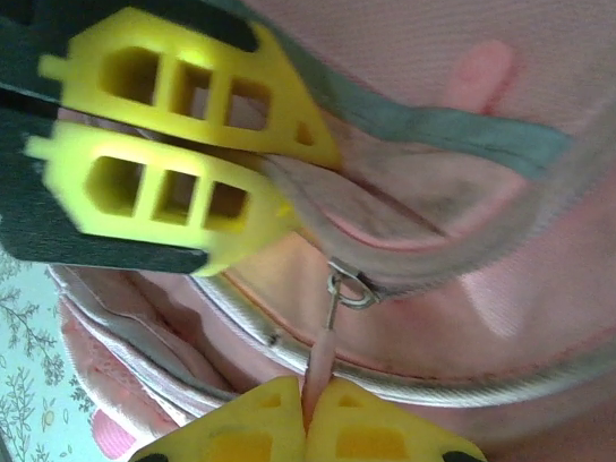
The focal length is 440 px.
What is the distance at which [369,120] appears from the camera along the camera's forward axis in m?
0.115

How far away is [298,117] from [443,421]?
0.258 ft

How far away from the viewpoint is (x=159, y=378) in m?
0.128

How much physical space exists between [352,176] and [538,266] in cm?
4.7

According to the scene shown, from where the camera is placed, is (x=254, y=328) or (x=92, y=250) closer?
(x=92, y=250)

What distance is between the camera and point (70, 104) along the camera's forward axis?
7.4cm

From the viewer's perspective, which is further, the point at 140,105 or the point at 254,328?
the point at 254,328

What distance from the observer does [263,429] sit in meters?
0.071

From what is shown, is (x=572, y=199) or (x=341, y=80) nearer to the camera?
(x=572, y=199)

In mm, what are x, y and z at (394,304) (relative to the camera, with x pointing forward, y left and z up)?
(106, -21, -17)

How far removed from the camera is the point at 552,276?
9.3 centimetres

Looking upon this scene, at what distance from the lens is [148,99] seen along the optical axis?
0.086 meters

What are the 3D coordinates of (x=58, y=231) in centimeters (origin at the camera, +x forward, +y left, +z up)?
(8.0, 4.6, 0.0)

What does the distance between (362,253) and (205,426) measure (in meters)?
0.046

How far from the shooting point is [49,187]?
0.077 meters

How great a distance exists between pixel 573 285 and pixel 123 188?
3.76 inches

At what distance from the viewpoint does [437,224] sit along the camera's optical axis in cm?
9.6

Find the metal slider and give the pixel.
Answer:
(350,288)
